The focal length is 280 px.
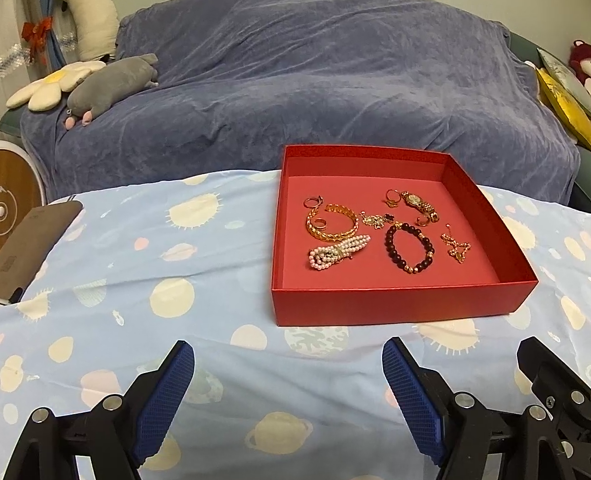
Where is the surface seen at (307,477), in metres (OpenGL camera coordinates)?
(0.009, -0.150, -0.134)

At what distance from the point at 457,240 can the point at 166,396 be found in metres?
0.324

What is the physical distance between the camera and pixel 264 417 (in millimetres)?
165

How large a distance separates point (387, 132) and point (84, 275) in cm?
77.2

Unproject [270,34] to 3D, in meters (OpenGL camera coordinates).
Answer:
(-0.094, 0.832, -0.920)

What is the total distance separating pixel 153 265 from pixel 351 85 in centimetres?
81.5

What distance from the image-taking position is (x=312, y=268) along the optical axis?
26.8 centimetres

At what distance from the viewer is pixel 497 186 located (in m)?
0.760

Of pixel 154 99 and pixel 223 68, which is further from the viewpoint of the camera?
pixel 223 68

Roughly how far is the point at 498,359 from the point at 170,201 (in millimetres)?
417

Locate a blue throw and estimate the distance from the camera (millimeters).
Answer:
[334,82], 820 millimeters

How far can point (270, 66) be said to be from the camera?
94.9cm

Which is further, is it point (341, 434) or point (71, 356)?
point (71, 356)

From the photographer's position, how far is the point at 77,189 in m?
0.819

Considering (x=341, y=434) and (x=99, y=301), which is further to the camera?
(x=99, y=301)

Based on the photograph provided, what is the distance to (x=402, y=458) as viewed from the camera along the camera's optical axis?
139 mm

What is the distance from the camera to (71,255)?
11.32 inches

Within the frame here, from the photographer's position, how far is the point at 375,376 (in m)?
0.187
